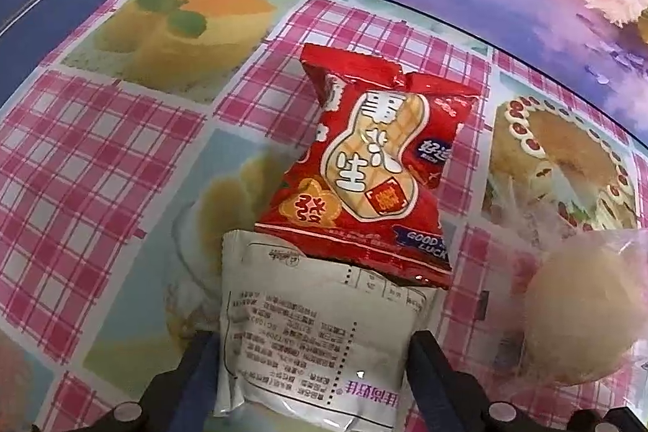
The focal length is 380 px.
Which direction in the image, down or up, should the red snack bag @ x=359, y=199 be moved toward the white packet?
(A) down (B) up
A
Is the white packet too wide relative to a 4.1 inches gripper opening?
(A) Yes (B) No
B
